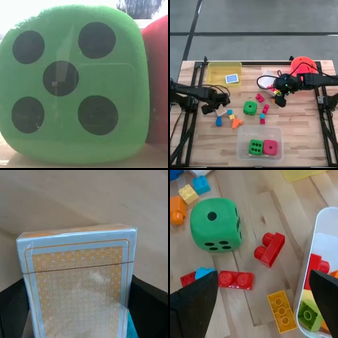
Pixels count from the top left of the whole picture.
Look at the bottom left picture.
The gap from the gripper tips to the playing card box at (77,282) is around 2.5 cm.
